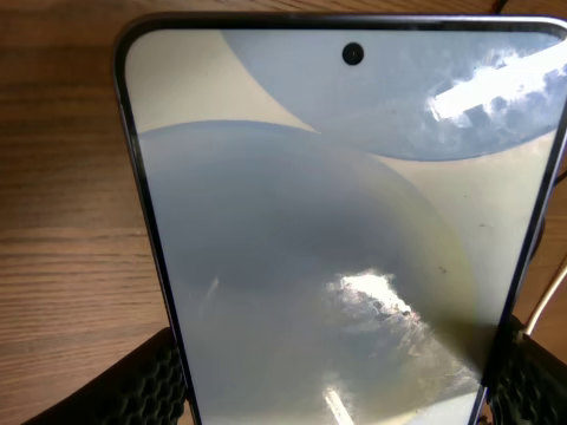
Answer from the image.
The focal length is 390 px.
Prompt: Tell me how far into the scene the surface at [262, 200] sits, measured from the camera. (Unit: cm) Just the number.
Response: 7.2

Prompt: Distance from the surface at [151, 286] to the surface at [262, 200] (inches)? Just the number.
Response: 8.2

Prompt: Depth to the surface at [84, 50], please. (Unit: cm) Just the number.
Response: 18.9

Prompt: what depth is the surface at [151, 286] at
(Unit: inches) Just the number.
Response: 10.1

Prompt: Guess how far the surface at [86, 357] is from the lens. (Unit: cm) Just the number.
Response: 26.0

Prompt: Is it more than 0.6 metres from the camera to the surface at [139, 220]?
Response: no

